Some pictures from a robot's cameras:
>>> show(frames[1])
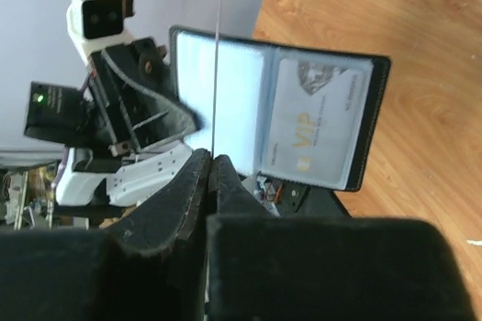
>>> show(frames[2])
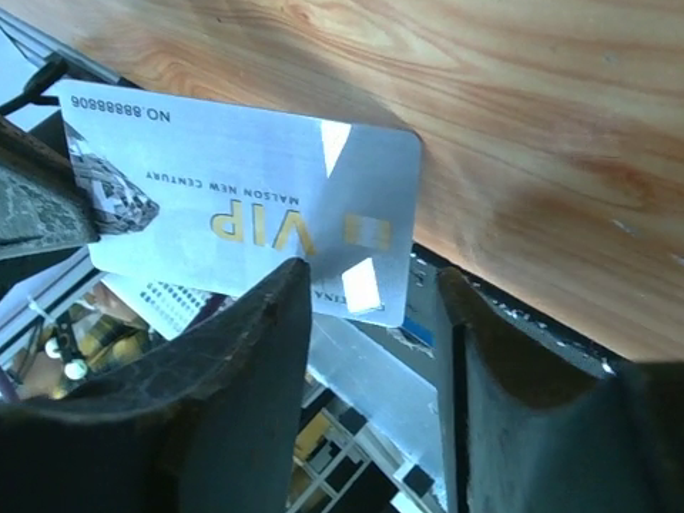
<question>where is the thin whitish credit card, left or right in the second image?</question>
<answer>Left.</answer>
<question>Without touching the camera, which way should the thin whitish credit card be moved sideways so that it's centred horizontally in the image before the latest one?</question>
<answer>Left.</answer>
